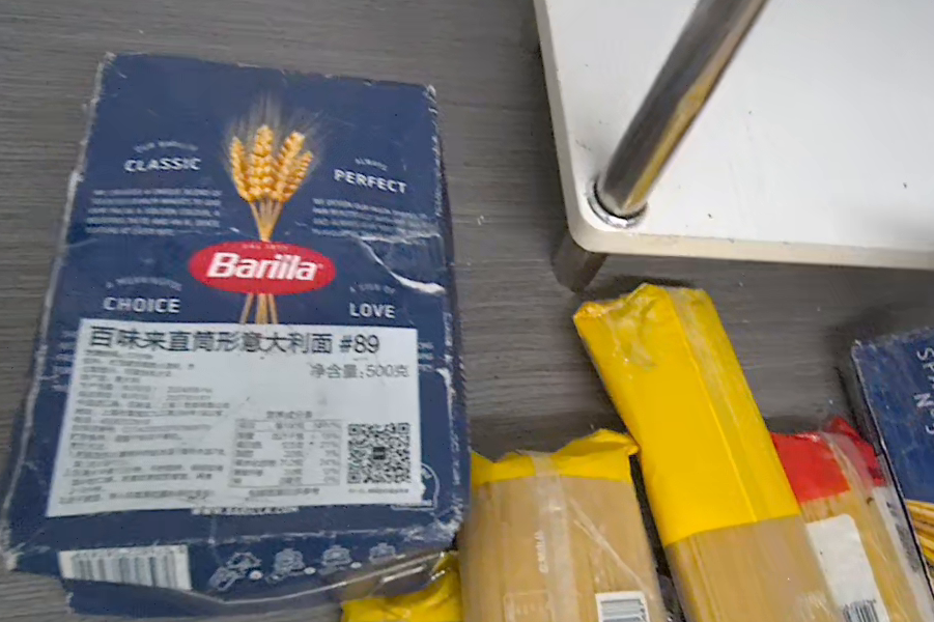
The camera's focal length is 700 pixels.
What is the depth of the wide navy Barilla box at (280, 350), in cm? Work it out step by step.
Real size ≈ 14.3 cm
Edges: (42, 323), (460, 372)
Size in pixels = sqrt((460 - 42)^2 + (372 - 323)^2) = 421 px
Depth = focal length * real size / size in pixels = 700 * 14.3 / 421 = 23.8 cm
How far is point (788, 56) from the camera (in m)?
0.41
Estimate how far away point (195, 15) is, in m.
0.39
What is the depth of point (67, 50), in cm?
35.5
